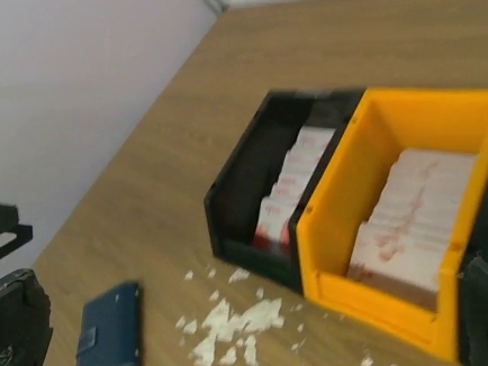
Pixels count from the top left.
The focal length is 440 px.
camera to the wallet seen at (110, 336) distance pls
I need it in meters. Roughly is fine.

0.47 meters.

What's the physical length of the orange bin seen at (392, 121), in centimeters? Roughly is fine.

18 centimeters.

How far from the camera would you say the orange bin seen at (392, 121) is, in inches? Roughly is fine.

15 inches.

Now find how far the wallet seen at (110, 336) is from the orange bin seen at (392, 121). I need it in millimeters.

368 millimeters.

